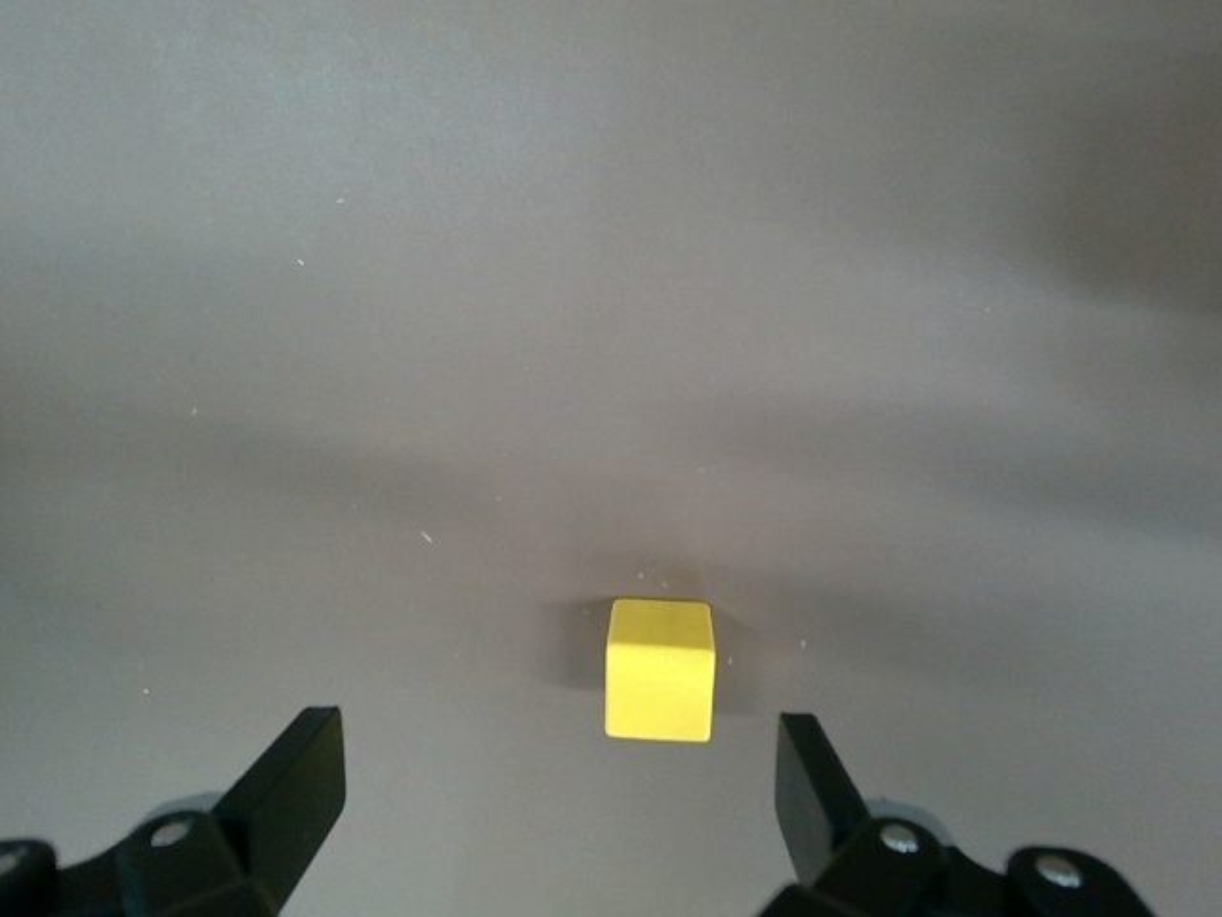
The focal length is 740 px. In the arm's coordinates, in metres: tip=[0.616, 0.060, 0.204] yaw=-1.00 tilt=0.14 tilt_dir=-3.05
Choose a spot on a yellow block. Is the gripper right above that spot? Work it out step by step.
Yellow block: pixel (659, 639)
Spot straight below the gripper: (617, 482)
Error right in the picture ≈ 0.021 m
Error up in the picture ≈ -0.064 m
Picture right, in the arm's axes = (cos(yaw), sin(yaw)) = (cos(-1.00), sin(-1.00)) = (0.540, -0.841)
Picture up, in the arm's axes = (-sin(yaw), cos(yaw)) = (0.841, 0.540)
Move = error right · picture right + error up · picture up = 0.021 · (0.540, -0.841) + (-0.064) · (0.841, 0.540) = (-0.042, -0.052) m
Target = tip + move = (0.616, 0.060) + (-0.042, -0.052) = (0.574, 0.008) m
Distance to move = √((-0.042)² + (-0.052)²) = 0.067 m
Lined up (within 0.02 m)? 0.067 ≥ 0.02, so no
